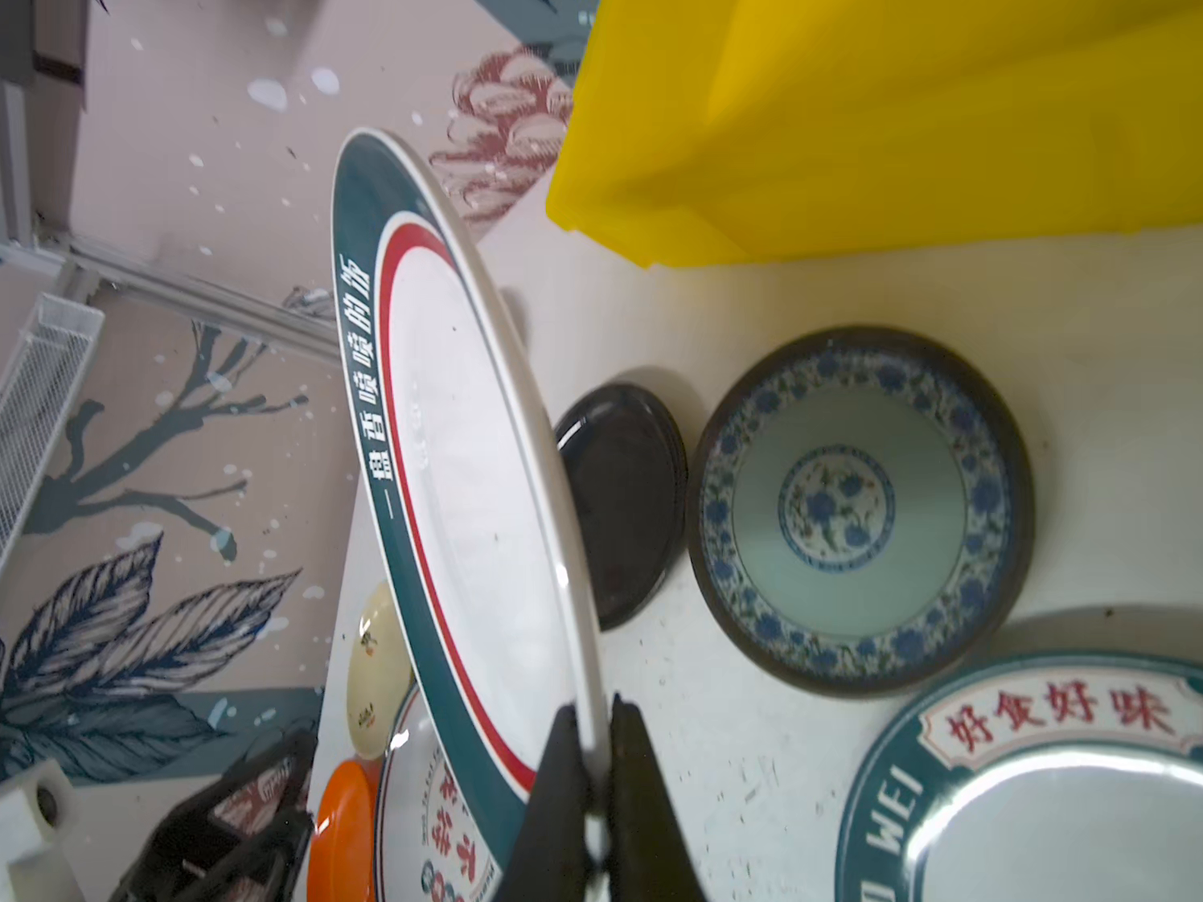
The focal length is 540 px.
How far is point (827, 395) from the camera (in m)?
0.265
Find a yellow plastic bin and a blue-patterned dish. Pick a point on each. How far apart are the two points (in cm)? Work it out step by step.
Yellow plastic bin: at (737, 42), depth ≈ 37.3 cm
Blue-patterned dish: at (860, 514), depth ≈ 24.0 cm
Gap across the image ≈ 28.3 cm
Depth gap = 37.3 - 24.0 = 13.3 cm
Total distance = √(gap across the image² + depth gap²) = √(28.3² + 13.3²) = 31.3 cm
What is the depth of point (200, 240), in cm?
67.9
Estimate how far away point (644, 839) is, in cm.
6.4
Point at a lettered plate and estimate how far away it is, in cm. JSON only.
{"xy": [1091, 782], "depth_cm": 17.0}
